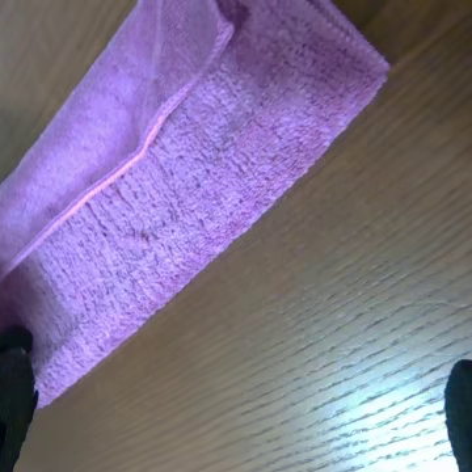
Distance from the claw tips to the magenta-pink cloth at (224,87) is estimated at 0.135 m.
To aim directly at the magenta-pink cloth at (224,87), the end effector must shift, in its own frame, up.
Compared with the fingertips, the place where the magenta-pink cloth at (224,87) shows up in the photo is higher.
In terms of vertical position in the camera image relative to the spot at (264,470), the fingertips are further up.
